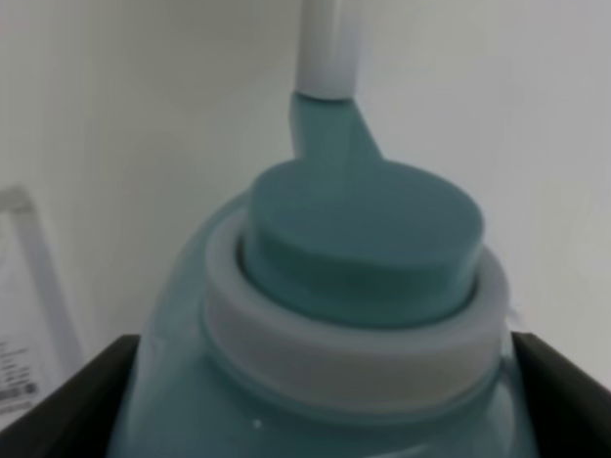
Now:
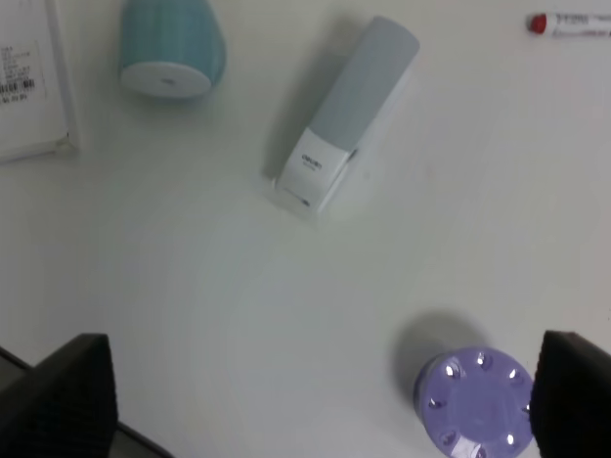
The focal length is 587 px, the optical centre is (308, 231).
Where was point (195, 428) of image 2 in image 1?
out of view
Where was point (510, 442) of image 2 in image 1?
out of view
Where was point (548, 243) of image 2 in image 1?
out of view
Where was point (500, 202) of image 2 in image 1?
out of view
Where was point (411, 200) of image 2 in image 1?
out of view
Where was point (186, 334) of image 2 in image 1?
out of view
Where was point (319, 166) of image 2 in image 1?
out of view
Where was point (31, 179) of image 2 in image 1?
out of view
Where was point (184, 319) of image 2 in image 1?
out of view
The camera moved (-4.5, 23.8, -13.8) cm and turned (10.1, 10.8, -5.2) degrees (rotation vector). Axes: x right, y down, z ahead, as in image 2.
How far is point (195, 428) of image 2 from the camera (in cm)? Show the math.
Same point in image 1: out of view, so can't triangulate
Depth by eye ~ 42.0 cm
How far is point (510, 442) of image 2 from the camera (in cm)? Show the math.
Same point in image 1: out of view, so can't triangulate
Depth by eye ~ 37.6 cm
